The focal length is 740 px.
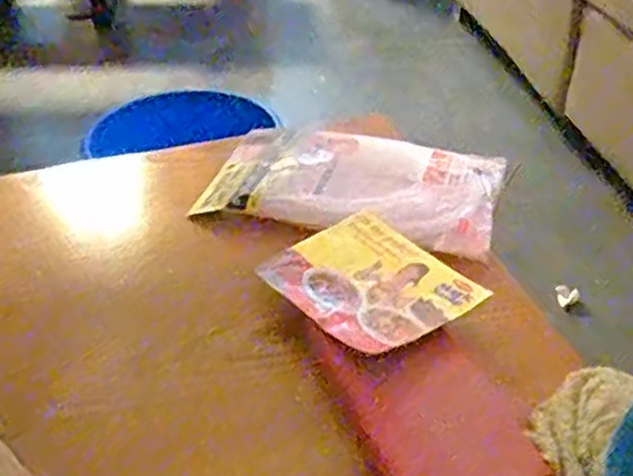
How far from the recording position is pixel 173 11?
185.6cm

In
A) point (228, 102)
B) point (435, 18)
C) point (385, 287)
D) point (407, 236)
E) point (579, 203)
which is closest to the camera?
point (385, 287)

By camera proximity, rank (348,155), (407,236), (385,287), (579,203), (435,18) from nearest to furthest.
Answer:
(385,287)
(407,236)
(348,155)
(579,203)
(435,18)

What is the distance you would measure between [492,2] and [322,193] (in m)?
1.141

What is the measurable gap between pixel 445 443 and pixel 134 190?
381mm

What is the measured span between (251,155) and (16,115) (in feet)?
4.463

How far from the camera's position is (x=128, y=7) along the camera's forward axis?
1.903m

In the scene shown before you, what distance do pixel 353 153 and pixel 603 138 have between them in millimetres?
737

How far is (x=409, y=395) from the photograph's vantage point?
432mm

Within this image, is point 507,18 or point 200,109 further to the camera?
point 507,18

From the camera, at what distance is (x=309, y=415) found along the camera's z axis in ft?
1.439

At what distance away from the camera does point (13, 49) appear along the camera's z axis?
1.844 metres

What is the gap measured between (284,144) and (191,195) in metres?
0.100

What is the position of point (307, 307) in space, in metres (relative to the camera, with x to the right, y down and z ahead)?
(-0.006, 0.046, 0.490)

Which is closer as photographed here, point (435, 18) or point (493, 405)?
point (493, 405)

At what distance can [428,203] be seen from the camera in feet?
1.891

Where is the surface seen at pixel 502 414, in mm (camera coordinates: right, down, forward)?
(106, 100, 423)

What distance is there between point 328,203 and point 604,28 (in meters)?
0.747

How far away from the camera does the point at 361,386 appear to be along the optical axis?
1.443 ft

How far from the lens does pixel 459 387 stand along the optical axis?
434 millimetres

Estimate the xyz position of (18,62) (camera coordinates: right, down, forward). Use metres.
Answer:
(-0.728, -0.429, 1.835)

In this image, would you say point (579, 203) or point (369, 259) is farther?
point (579, 203)

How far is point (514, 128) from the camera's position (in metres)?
1.546
